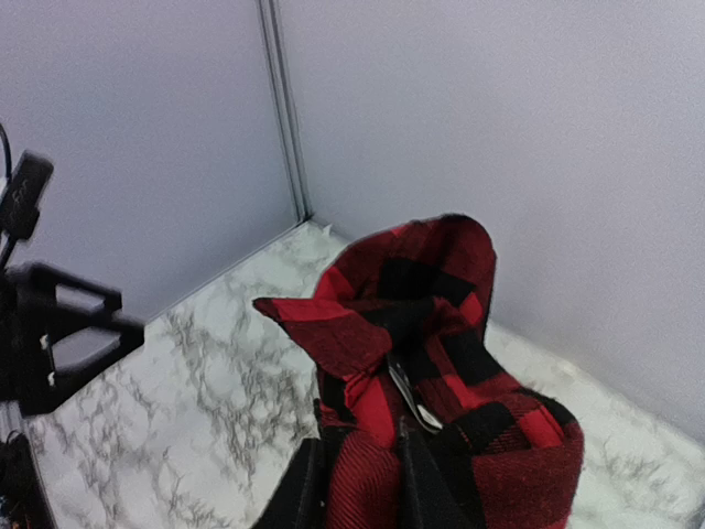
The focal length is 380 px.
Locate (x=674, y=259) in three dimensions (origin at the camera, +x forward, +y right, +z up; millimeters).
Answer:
(309, 368, 2)

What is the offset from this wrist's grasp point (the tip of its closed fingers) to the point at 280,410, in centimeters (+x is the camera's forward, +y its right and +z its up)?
(42.4, -9.2, -16.4)

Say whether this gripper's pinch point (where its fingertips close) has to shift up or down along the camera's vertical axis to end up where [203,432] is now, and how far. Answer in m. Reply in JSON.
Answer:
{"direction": "down", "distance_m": 0.198}

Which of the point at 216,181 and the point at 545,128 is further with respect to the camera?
the point at 216,181

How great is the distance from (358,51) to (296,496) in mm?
549

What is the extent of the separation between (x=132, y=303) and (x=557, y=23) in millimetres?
786

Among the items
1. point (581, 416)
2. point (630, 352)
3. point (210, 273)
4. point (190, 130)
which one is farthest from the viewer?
point (210, 273)

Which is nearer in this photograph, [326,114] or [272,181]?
[326,114]

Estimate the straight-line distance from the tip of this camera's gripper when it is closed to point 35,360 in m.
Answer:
0.186

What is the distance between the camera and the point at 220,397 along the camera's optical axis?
21.34 inches

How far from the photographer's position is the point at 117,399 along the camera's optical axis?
54.1 cm

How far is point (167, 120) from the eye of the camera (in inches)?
22.81

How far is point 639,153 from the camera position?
0.295 m

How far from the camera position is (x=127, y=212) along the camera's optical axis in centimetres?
58.5

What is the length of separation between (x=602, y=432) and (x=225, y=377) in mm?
578

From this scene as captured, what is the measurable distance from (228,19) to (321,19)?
8.10 inches

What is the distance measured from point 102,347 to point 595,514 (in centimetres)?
83.1

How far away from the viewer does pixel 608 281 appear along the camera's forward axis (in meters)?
0.389

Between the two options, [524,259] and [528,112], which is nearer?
[528,112]

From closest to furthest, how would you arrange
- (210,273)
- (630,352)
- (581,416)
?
(630,352)
(581,416)
(210,273)

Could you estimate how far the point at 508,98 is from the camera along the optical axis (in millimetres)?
377

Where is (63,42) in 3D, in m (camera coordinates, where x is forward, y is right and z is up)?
(0.389, -0.414, 0.324)

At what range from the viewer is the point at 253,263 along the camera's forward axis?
2.621 ft

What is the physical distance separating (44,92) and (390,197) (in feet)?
1.892

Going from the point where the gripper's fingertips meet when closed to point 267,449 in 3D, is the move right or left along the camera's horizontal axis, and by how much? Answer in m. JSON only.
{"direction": "left", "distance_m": 0.105}

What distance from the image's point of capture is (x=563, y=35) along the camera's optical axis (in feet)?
0.952

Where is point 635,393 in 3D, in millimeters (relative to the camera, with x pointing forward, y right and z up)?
(416, 425, -193)
